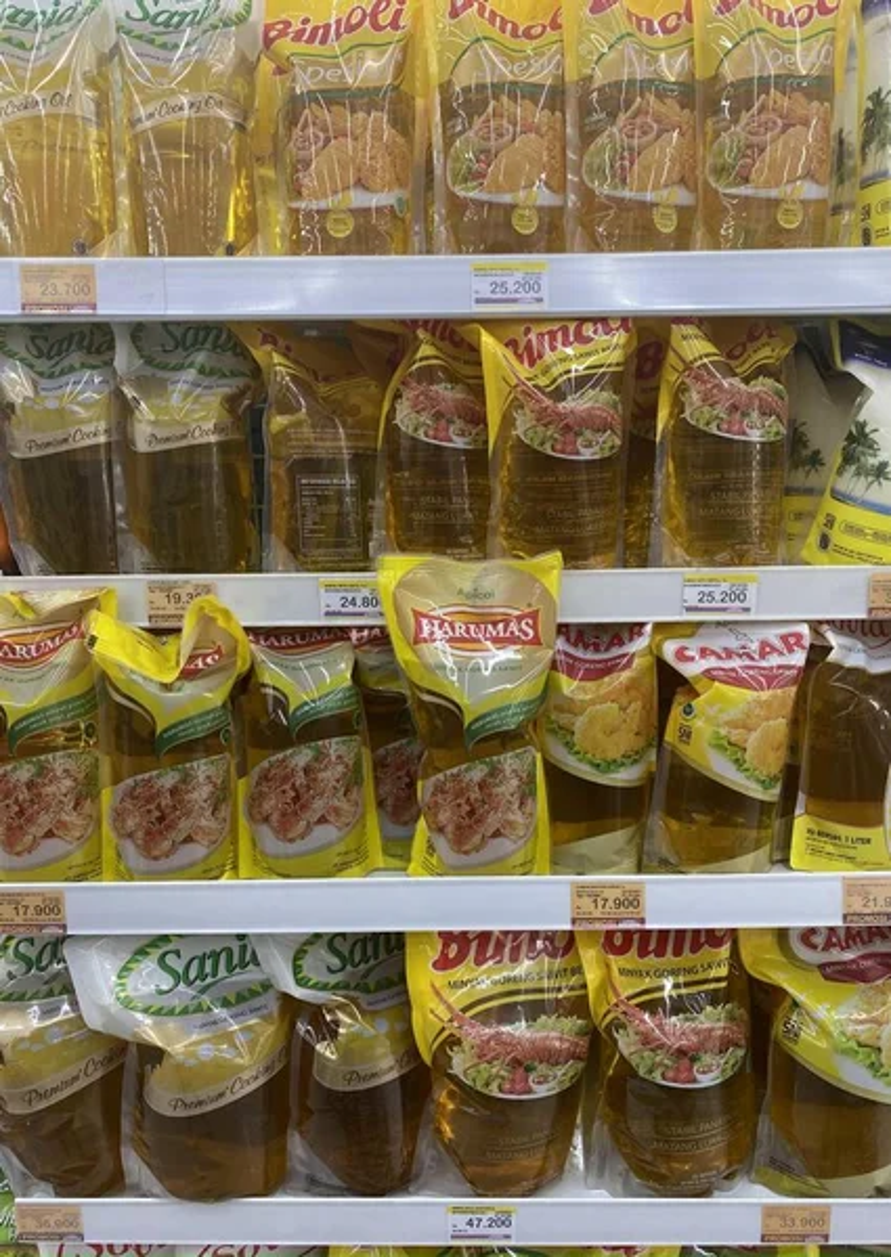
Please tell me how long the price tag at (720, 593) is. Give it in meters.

0.064m

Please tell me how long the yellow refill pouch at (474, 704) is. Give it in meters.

0.262m

